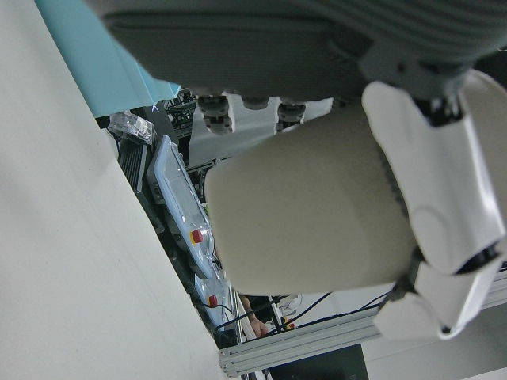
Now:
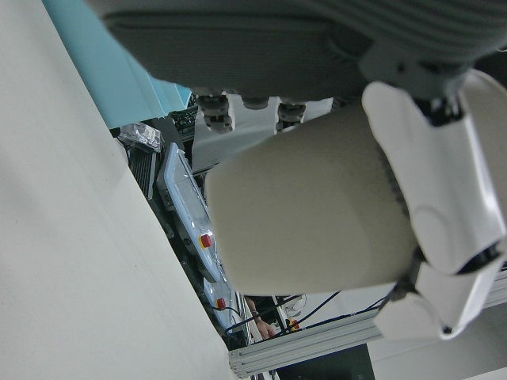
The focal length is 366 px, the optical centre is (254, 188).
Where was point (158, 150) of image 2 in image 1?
[150, 142]
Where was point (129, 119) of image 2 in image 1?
[116, 108]
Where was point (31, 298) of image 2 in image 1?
out of view
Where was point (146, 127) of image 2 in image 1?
[138, 119]
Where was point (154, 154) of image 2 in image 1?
[145, 146]
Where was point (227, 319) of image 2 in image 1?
[219, 317]
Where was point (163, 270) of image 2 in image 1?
[150, 265]
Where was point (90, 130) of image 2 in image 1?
[74, 117]
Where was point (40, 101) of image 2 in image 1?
[16, 84]
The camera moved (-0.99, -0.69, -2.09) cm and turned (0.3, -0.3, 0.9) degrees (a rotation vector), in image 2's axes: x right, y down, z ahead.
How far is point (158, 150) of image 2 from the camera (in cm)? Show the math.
Match in image 1: (150, 142)
Lens distortion: small
Without the rotation = (150, 142) rotated by (-0.3, 0.3, -0.9) degrees = (151, 146)
Parallax in x = 151 - 158 = -7 px, too small to triangulate
Depth by eye ≈ 82.0 cm
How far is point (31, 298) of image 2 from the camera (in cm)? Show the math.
Match in image 1: out of view, so can't triangulate
Depth by eye ≈ 29.6 cm
